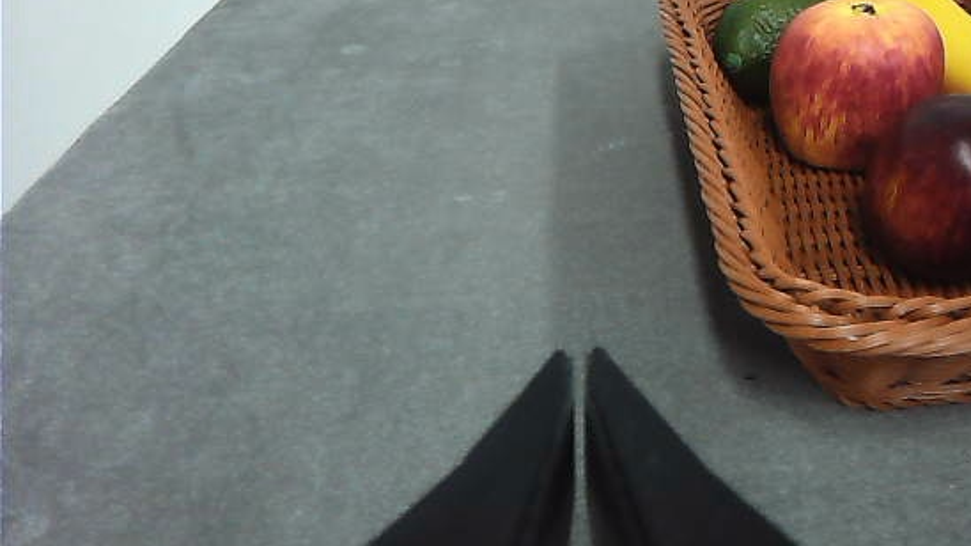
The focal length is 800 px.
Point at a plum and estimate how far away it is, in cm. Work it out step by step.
Pixel: (966, 185)
Edges: (963, 94), (963, 279)
Span in pixels = 279 − 94 = 185 px
Physical span ≈ 6.2 cm
Distance from the camera = focal length × physical span ÷ span in pixels = 800 × 6.2 ÷ 185 = 26.8 cm
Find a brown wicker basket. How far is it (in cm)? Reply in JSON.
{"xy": [833, 321], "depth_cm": 20.7}
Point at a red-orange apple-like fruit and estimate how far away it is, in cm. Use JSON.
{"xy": [851, 77], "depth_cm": 31.5}
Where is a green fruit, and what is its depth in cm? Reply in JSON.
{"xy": [766, 23], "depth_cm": 37.9}
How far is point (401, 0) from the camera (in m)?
0.607
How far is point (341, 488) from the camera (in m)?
0.246
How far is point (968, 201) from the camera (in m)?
0.257
